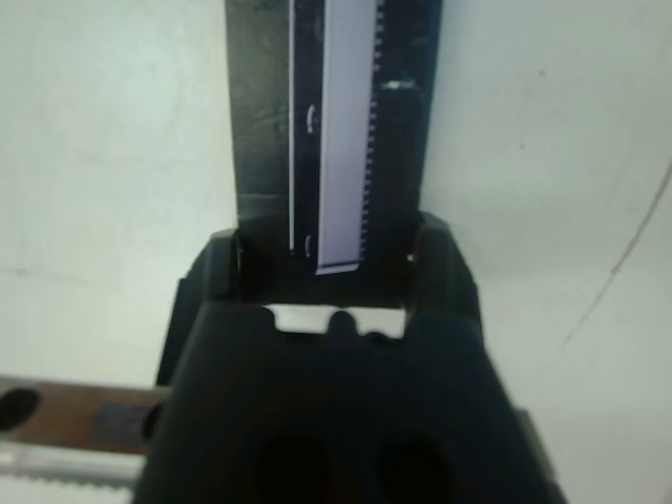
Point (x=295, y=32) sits 3.2 inches from the camera.
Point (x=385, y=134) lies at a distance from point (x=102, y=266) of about 5.2 inches.
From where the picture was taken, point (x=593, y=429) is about 5.8 inches away.
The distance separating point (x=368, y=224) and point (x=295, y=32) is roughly 2.2 inches.
